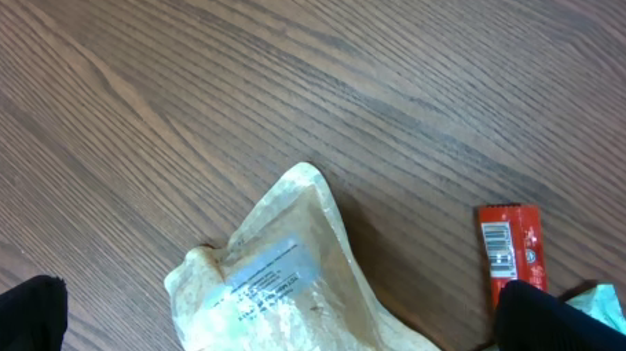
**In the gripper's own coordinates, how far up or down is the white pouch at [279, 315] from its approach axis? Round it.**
0.14 m down

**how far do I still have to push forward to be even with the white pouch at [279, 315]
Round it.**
0.13 m

